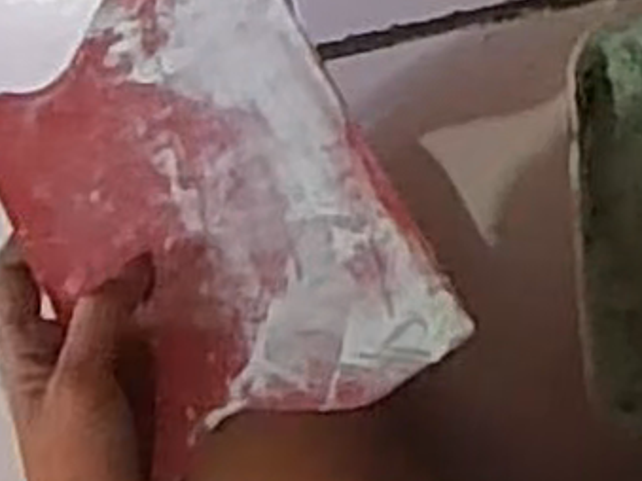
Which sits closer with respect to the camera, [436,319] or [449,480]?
[436,319]

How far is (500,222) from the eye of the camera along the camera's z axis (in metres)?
0.713

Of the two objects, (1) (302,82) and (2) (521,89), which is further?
(2) (521,89)

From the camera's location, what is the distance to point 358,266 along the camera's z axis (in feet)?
1.737

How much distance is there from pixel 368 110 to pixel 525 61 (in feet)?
0.281

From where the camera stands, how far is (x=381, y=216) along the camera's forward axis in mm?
529

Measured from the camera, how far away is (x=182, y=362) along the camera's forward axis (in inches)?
21.99

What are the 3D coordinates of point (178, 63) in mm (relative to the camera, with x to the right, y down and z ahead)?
(-57, -72, 575)

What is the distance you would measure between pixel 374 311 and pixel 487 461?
0.222 metres

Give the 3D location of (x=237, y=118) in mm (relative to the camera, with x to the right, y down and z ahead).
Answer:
(-33, -49, 563)

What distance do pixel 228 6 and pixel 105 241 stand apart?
0.107 metres

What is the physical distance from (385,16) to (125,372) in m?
0.244

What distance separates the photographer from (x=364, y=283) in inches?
20.78

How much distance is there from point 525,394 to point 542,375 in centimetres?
1.3

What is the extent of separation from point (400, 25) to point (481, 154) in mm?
79

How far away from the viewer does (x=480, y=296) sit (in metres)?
0.715

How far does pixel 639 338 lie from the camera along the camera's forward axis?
26.69 inches

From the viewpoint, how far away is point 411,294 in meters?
0.518

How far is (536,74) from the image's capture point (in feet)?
2.321

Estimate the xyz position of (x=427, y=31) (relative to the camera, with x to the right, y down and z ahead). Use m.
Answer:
(0.054, -0.108, 0.708)

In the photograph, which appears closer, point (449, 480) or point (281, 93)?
point (281, 93)
